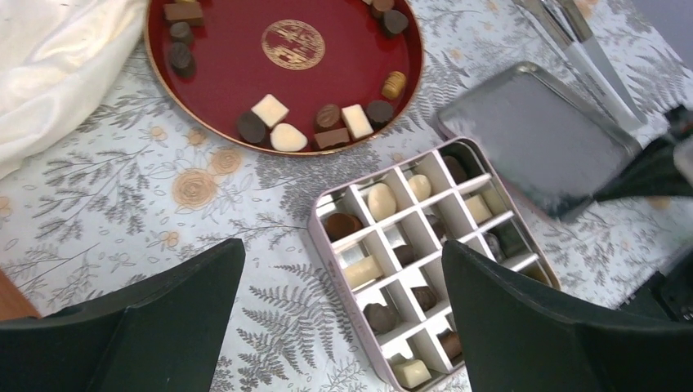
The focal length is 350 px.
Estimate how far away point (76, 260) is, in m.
0.296
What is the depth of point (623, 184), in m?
0.330
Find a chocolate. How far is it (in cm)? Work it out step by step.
Pixel: (181, 59)
Endpoints: (173, 43), (189, 76)
Span in pixels = √((189 − 173)² + (76 − 43)²) = 37 px
True span ≈ 3.6 cm
Distance = focal length × true span / span in pixels = 350 × 3.6 / 37 = 34.1 cm
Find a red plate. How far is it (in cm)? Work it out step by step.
Pixel: (337, 77)
Endpoints: (158, 77), (419, 77)
Span in pixels = 419 − 158 = 261 px
True span ≈ 27.4 cm
Distance = focal length × true span / span in pixels = 350 × 27.4 / 261 = 36.7 cm
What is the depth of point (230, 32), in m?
0.391
